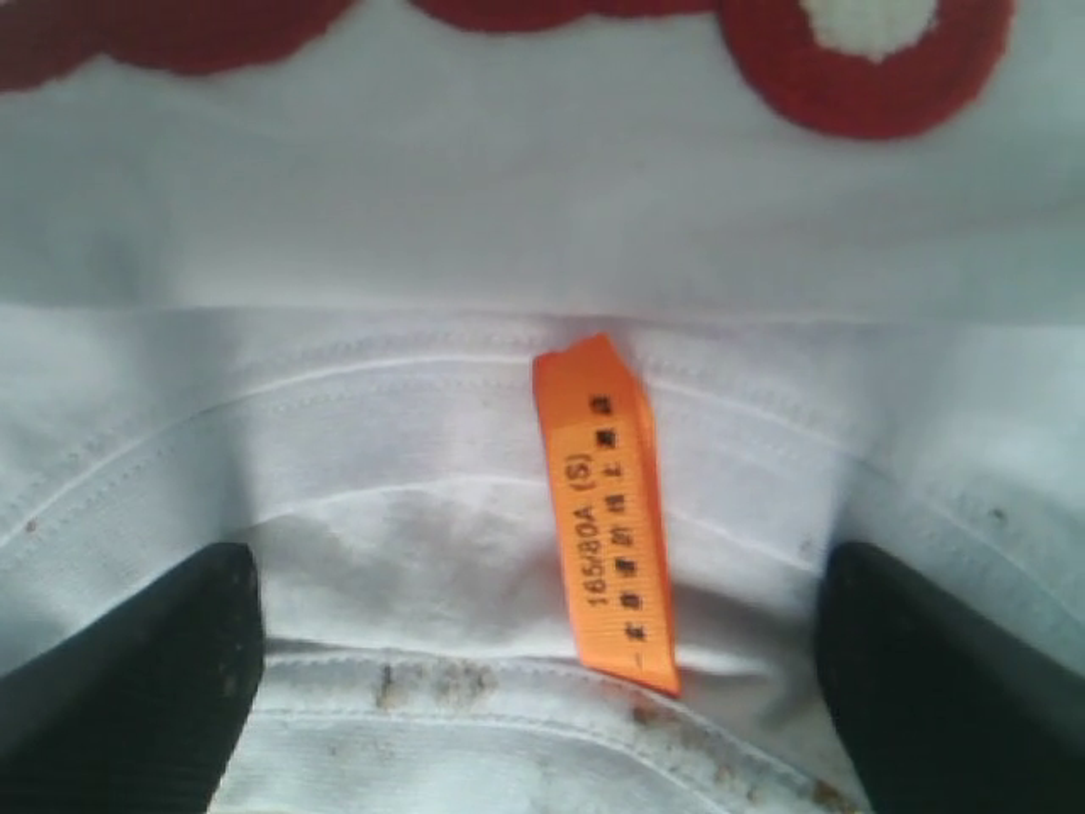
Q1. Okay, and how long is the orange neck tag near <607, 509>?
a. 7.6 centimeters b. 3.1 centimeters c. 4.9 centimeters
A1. c

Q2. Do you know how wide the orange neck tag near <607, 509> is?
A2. 1.4 centimeters

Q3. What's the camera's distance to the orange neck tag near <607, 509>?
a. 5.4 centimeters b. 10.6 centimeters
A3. b

